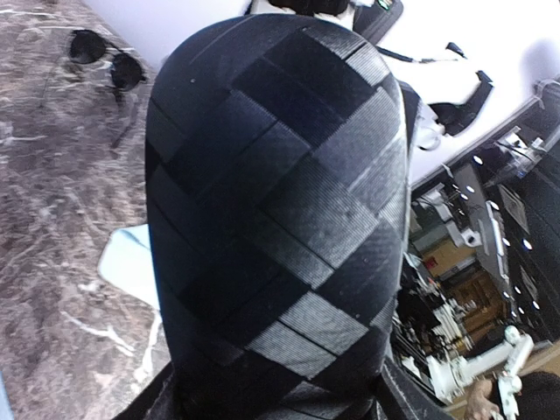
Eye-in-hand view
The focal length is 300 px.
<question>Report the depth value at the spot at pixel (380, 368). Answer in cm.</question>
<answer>7.2 centimeters</answer>
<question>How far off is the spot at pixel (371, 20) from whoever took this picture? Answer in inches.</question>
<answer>6.5 inches</answer>
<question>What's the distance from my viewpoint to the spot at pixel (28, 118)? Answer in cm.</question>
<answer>23.9 centimeters</answer>
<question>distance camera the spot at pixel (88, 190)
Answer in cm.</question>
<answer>27.1 centimeters</answer>
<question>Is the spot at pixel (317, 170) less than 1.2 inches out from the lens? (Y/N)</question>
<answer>N</answer>
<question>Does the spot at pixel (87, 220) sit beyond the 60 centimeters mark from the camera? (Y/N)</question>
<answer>N</answer>
